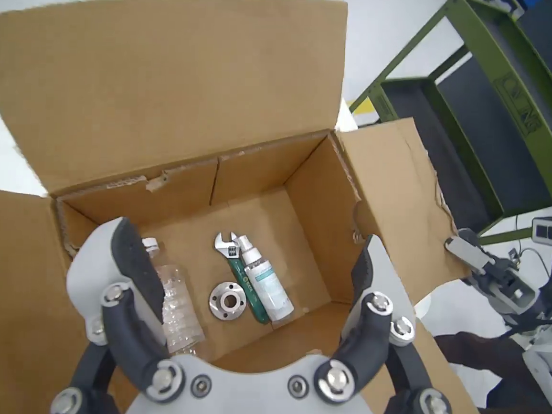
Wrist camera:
Prompt: Quick check: width of the white spray bottle?
(A) 1.1 centimetres
(B) 0.6 centimetres
(C) 4.0 centimetres
(D) 2.1 centimetres
Response: C

Prompt: Who is nearer to the camera, the green-handled wrench or the open cardboard box?
(A) the green-handled wrench
(B) the open cardboard box
Response: B

Prompt: Guess the length of the white spray bottle.
(A) 21.7 centimetres
(B) 8.4 centimetres
(C) 13.5 centimetres
Response: C

Prompt: Distance of the white spray bottle from the lens?
(A) 47.0 centimetres
(B) 32.9 centimetres
(C) 23.0 centimetres
Response: B

